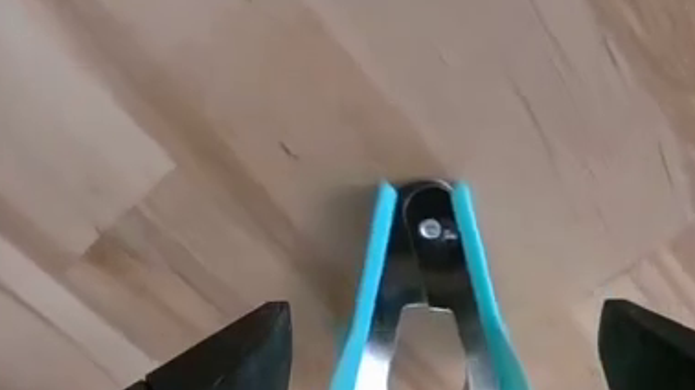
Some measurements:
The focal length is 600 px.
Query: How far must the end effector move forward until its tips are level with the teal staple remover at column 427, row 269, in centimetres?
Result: 2.0 cm
